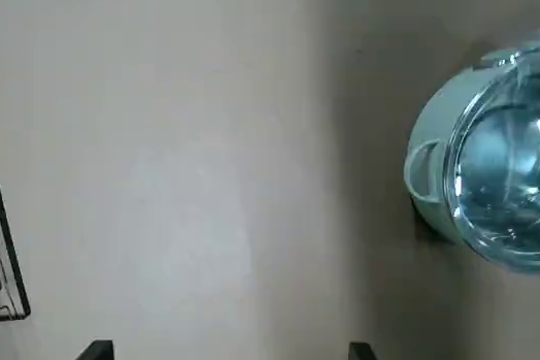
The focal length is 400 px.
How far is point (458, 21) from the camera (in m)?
0.513
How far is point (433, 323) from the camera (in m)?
0.608
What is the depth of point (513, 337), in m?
0.609
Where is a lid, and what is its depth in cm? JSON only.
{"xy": [513, 173], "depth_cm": 51.4}
